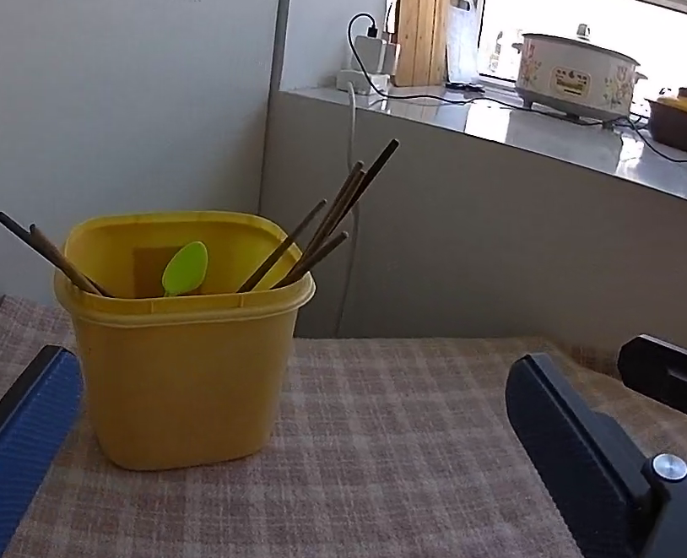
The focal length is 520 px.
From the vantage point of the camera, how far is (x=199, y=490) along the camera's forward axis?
0.303 metres

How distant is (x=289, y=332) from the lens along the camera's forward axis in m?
0.296

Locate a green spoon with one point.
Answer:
(185,268)

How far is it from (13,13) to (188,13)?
0.200 m

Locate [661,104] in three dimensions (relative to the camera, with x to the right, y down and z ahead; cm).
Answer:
(65.9, -32.6, 87.2)

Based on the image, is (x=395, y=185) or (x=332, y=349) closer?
(x=332, y=349)

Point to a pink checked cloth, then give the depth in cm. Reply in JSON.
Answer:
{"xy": [329, 519], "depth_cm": 30.4}

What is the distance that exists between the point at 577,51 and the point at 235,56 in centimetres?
65.7

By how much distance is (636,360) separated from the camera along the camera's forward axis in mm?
157

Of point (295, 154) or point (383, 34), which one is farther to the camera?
point (383, 34)

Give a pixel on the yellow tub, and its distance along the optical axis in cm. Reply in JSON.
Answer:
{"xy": [185, 342], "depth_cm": 25.6}

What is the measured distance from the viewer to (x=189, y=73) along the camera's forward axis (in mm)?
499

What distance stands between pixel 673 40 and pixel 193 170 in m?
1.140

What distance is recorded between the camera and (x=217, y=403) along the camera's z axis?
0.957 feet

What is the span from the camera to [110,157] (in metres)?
0.452

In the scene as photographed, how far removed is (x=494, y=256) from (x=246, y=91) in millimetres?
352

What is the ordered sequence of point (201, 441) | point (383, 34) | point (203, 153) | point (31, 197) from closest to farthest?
point (201, 441), point (31, 197), point (203, 153), point (383, 34)

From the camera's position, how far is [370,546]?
0.289 meters

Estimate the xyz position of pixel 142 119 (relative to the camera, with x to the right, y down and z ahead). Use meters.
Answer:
(-0.199, -0.156, 0.469)

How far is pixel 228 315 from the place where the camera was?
0.255 metres
